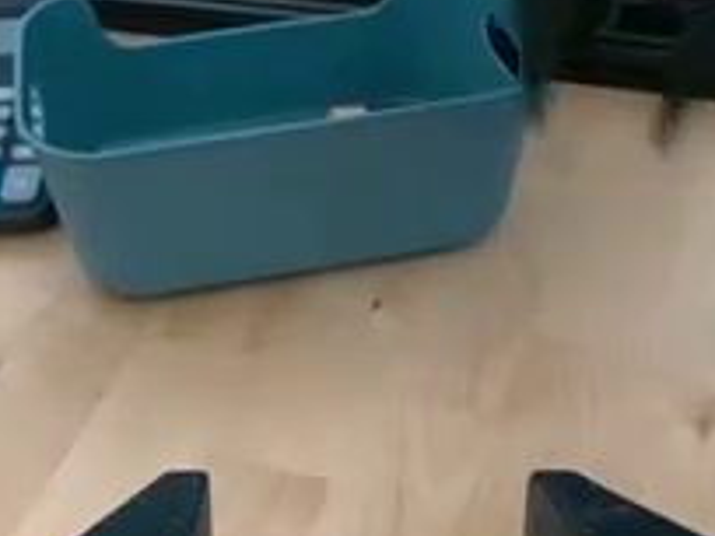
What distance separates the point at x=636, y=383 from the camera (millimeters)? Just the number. 418
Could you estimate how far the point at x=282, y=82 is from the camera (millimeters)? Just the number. 549
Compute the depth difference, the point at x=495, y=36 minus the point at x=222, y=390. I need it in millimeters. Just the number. 86
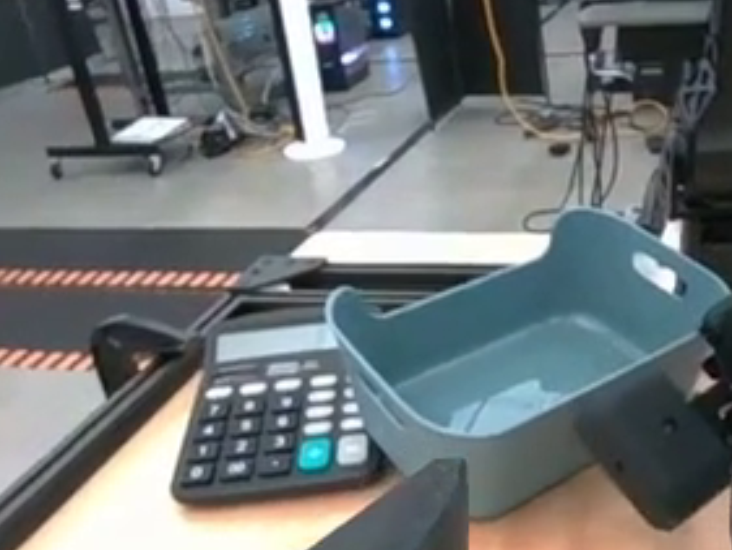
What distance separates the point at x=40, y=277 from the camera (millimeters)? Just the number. 3287
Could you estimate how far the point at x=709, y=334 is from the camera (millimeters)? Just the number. 338
